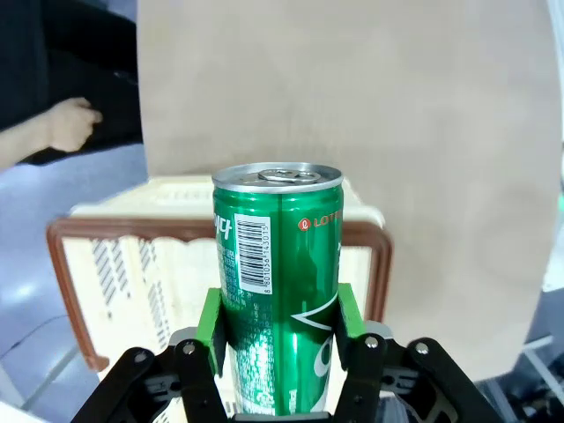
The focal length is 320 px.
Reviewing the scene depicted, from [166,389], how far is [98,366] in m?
0.211

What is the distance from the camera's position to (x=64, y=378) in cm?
171.8

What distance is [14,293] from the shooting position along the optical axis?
1581 mm

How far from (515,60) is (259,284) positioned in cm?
44.2

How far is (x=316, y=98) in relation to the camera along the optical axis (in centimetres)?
35.1

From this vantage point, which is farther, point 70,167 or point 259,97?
point 70,167

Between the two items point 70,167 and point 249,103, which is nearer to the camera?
point 249,103

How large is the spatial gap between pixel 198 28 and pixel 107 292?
0.317 metres

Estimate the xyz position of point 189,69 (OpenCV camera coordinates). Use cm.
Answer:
(-11.1, -18.0, 35.1)

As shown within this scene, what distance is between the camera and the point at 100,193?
134.0 centimetres

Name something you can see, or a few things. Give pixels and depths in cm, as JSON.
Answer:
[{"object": "Shopping basket", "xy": [70, 264], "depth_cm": 21.8}, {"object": "green can", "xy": [278, 256], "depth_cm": 10.9}, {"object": "tan counter", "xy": [353, 105], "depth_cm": 34.9}]

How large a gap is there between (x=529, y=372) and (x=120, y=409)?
2.379 meters

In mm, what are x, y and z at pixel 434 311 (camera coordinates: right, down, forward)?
(226, 138, 418)

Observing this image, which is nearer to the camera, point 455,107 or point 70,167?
point 455,107

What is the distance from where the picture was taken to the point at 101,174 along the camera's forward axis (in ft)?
4.307

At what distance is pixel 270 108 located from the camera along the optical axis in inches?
14.13

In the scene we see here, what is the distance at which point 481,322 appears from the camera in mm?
420

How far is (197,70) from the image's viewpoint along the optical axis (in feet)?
1.151
